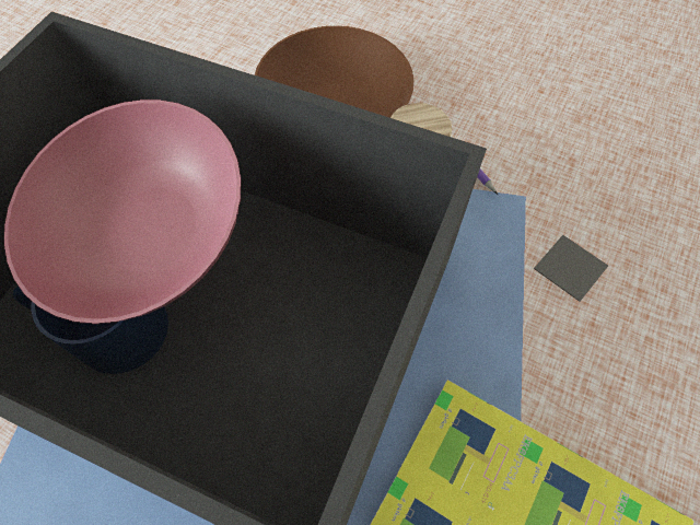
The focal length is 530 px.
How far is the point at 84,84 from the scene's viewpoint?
524mm

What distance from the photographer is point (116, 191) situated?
0.47 metres

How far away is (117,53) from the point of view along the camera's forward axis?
1.530ft

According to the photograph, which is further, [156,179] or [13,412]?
[156,179]

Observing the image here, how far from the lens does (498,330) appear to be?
508 millimetres

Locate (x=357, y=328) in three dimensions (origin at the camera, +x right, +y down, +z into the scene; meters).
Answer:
(0.007, 0.063, 0.506)

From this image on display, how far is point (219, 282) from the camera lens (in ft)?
1.74

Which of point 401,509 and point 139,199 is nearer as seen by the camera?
point 401,509

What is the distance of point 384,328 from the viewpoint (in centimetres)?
50.6

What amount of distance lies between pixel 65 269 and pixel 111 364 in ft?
0.30

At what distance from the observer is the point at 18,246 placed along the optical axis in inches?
16.27

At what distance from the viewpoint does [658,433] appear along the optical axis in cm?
46.3

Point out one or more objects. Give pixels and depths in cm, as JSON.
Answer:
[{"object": "bowl", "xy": [123, 211], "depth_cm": 46.2}, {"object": "tile", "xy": [571, 267], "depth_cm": 53.9}]

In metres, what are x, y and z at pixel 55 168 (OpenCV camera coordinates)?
(-0.247, -0.078, 0.445)

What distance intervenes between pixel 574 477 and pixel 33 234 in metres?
0.48

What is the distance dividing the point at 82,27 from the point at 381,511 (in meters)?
0.48

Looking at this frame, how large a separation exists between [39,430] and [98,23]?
61.9cm

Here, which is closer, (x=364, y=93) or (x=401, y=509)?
(x=401, y=509)
